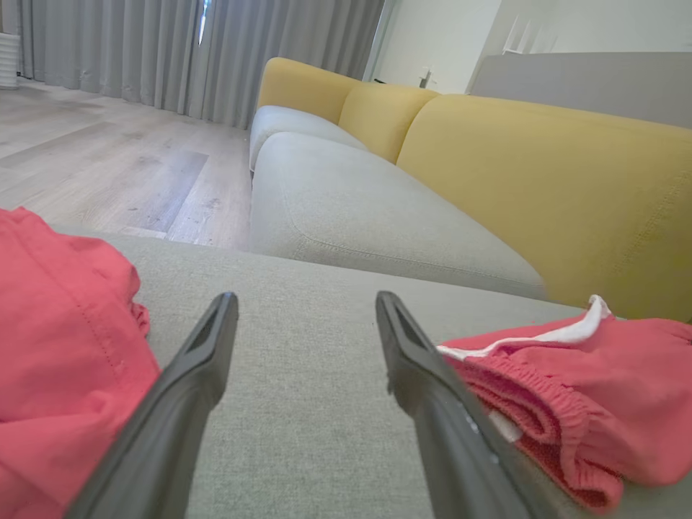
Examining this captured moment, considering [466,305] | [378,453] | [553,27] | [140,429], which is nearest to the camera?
[140,429]

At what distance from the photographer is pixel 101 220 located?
104.8cm

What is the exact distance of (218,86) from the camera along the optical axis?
317.6 centimetres

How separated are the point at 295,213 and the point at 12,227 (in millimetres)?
490

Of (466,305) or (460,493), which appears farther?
(466,305)

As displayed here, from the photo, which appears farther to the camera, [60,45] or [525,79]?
[60,45]

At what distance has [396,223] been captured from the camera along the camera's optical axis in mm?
684

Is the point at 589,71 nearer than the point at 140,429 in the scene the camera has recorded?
No

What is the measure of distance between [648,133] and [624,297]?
0.32m

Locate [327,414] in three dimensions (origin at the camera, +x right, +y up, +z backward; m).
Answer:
(-0.011, -0.090, -0.200)

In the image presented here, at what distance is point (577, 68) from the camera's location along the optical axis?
1.26 meters

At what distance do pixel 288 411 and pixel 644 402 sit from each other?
0.23 m

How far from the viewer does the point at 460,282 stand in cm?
65.7

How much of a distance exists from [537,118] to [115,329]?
1.10 metres

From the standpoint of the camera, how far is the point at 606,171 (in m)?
0.75

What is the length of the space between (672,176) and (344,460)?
783mm

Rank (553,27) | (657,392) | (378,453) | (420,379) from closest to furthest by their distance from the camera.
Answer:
(420,379) < (378,453) < (657,392) < (553,27)

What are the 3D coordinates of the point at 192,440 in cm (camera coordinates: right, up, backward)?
(-3.0, -3.5, -6.3)

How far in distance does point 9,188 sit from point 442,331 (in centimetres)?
143.9

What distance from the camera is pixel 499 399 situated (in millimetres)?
221

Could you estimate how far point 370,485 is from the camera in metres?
0.17

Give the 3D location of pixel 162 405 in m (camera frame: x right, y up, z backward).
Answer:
(-0.035, -0.028, -0.062)

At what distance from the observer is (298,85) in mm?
2573
